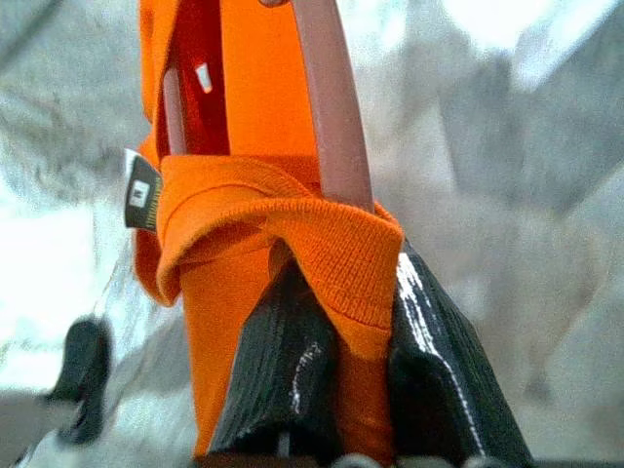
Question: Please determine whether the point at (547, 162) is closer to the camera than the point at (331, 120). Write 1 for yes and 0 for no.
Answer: 0

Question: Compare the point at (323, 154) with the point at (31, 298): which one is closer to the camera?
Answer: Out of the point at (323, 154) and the point at (31, 298), closest to the camera is the point at (323, 154).

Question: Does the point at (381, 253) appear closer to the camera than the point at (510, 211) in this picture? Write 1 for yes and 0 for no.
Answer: 1

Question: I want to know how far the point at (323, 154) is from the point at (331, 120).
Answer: From the point at (323, 154) to the point at (331, 120) it is 0.7 cm.

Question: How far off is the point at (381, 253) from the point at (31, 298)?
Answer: In the real scene, the point at (31, 298) and the point at (381, 253) are separated by 78.3 cm, point to point.

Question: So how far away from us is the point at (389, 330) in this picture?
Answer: The z-distance from the camera to the point at (389, 330) is 6.1 cm.

